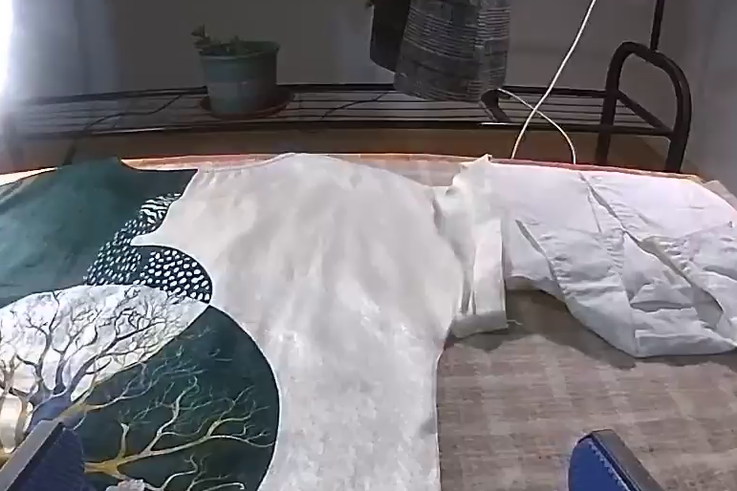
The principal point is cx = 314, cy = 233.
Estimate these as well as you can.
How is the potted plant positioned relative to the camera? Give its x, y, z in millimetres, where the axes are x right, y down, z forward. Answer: (-151, -329, 1037)
